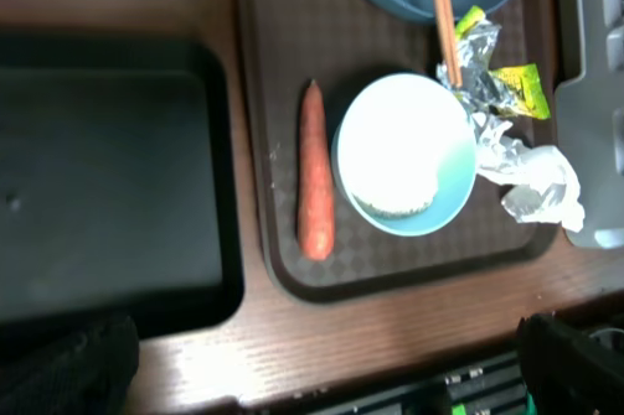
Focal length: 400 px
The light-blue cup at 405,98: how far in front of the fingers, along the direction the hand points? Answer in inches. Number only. 9.9
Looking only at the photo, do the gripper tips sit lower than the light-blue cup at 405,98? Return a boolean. true
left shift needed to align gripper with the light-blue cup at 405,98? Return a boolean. false
